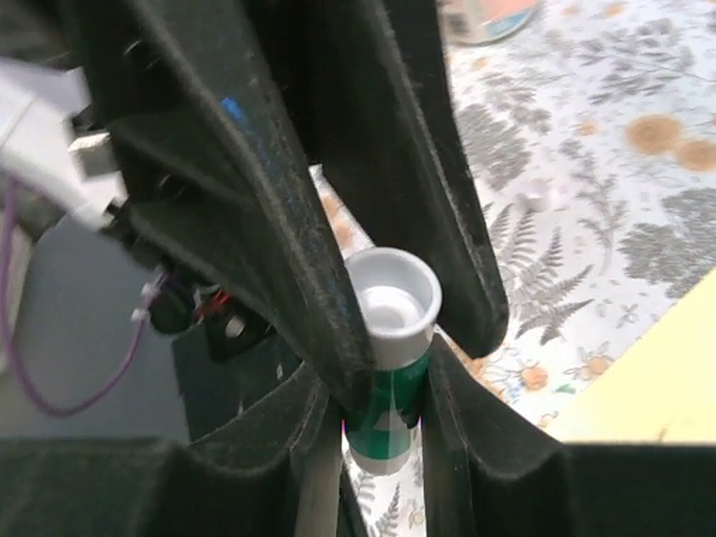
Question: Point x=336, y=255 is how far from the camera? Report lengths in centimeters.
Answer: Roughly 9.1 cm.

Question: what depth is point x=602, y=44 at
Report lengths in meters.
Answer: Approximately 0.496 m.

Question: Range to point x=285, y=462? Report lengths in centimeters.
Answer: It's roughly 6.7 cm from the lens.

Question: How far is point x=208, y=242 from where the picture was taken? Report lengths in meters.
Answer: It's roughly 0.123 m from the lens.

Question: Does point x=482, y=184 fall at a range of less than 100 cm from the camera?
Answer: yes

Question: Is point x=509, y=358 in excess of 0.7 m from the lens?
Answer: no

